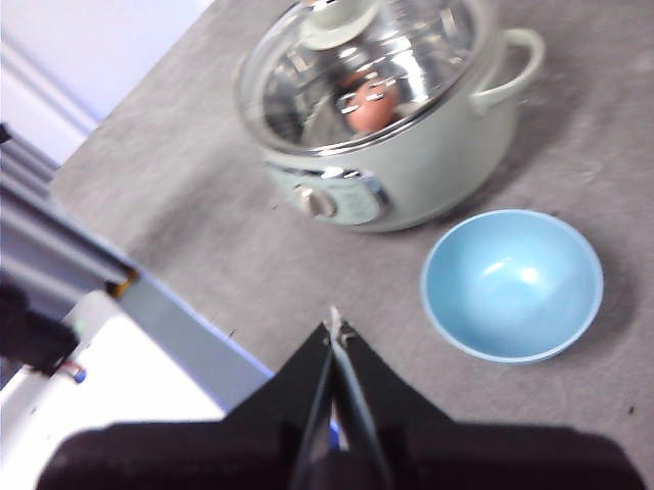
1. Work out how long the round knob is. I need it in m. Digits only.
0.039
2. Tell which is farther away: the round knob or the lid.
lid
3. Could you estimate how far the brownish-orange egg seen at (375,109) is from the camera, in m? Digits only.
0.439
